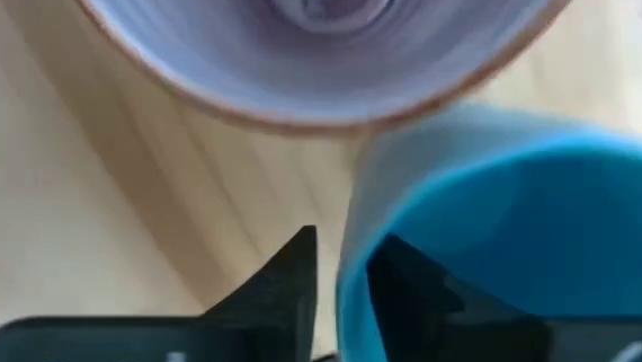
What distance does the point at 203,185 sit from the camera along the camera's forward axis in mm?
175

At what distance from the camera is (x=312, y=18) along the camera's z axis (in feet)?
0.44

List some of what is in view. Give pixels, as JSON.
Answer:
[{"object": "blue mug", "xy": [493, 241]}, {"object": "small lavender mug", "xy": [319, 38]}]

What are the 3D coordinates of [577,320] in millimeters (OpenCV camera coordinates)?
(24, 13, 35)

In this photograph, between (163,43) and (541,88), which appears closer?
(163,43)

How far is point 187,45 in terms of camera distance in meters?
0.07

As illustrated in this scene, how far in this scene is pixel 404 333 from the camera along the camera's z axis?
74 mm

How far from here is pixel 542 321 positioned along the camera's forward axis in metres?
0.04

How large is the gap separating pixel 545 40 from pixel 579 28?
13 millimetres

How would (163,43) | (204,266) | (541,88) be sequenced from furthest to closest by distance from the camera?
(204,266) > (541,88) > (163,43)

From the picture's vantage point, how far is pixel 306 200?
176 mm

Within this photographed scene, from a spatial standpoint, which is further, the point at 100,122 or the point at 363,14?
the point at 100,122

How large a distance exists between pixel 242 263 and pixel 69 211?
0.306ft

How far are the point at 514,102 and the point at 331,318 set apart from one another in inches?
5.54

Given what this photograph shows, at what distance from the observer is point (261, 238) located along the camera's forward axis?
18.4cm

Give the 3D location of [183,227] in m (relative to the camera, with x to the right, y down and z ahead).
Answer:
(-0.071, 0.024, 0.183)

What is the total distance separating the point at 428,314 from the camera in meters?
0.06

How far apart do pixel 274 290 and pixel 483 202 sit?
128 mm
